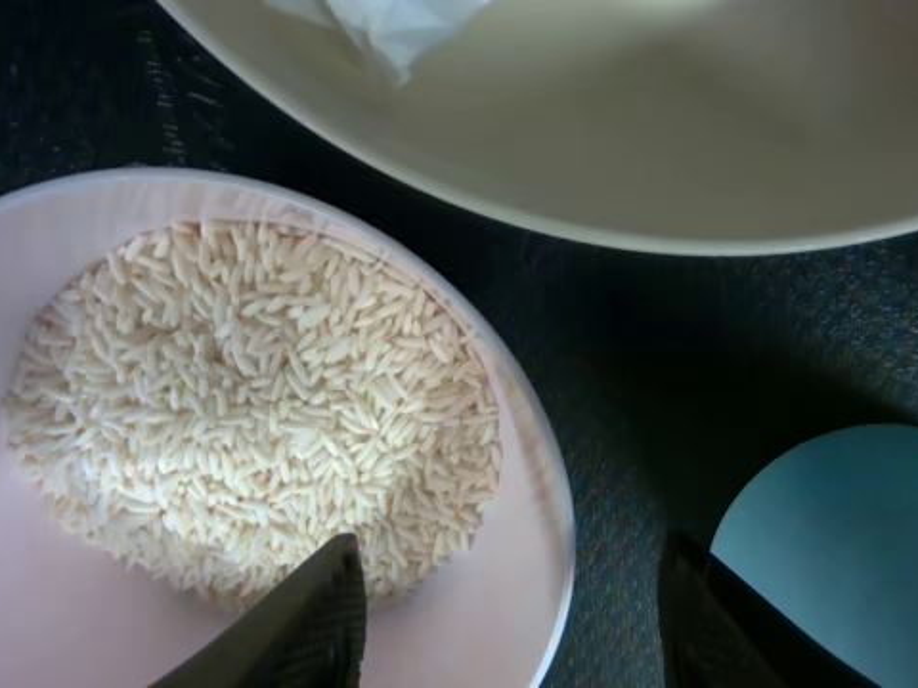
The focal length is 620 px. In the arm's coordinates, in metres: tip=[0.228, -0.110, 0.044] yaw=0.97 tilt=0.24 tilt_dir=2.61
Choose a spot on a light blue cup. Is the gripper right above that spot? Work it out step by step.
Light blue cup: pixel (917, 562)
Where the gripper would land: (514, 464)
Gap right in the picture ≈ 0.072 m
Gap up in the picture ≈ -0.006 m
Picture right, in the arm's axes = (cos(yaw), sin(yaw)) = (cos(0.97), sin(0.97)) = (0.565, 0.825)
Picture up, in the arm's axes = (-sin(yaw), cos(yaw)) = (-0.825, 0.565)
Move = gap right · picture right + gap up · picture up = 0.072 · (0.565, 0.825) + (-0.006) · (-0.825, 0.565) = (0.046, 0.056) m
New position = tip + move = (0.228, -0.110) + (0.046, 0.056) = (0.274, -0.054) m
Length of the move = √(0.046² + 0.056²) = 0.072 m
Lined up (within 0.02 m)? 0.072 ≥ 0.02, so no
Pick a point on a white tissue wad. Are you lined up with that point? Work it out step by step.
White tissue wad: pixel (393, 27)
Where the gripper would land: (514, 464)
Gap right in the picture ≈ -0.018 m
Gap up in the picture ≈ 0.080 m
Picture right, in the arm's axes = (cos(yaw), sin(yaw)) = (cos(0.97), sin(0.97)) = (0.565, 0.825)
Picture up, in the arm's axes = (-sin(yaw), cos(yaw)) = (-0.825, 0.565)
Move = gap right · picture right + gap up · picture up = -0.018 · (0.565, 0.825) + 0.080 · (-0.825, 0.565) = (-0.076, 0.030) m
New position = tip + move = (0.228, -0.110) + (-0.076, 0.030) = (0.152, -0.080) m
Length of the move = √((-0.076)² + 0.030²) = 0.082 m
Lined up (within 0.02 m)? 0.082 ≥ 0.02, so no
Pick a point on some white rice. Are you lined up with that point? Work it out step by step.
White rice: pixel (253, 408)
Where the gripper would land: (514, 464)
Gap right in the picture ≈ -0.052 m
Gap up in the picture ≈ 0.014 m
Picture right, in the arm's axes = (cos(yaw), sin(yaw)) = (cos(0.97), sin(0.97)) = (0.565, 0.825)
Picture up, in the arm's axes = (-sin(yaw), cos(yaw)) = (-0.825, 0.565)
Move = gap right · picture right + gap up · picture up = -0.052 · (0.565, 0.825) + 0.014 · (-0.825, 0.565) = (-0.041, -0.035) m
New position = tip + move = (0.228, -0.110) + (-0.041, -0.035) = (0.187, -0.145) m
Length of the move = √((-0.041)² + (-0.035)²) = 0.054 m
Lined up (within 0.02 m)? 0.054 ≥ 0.02, so no
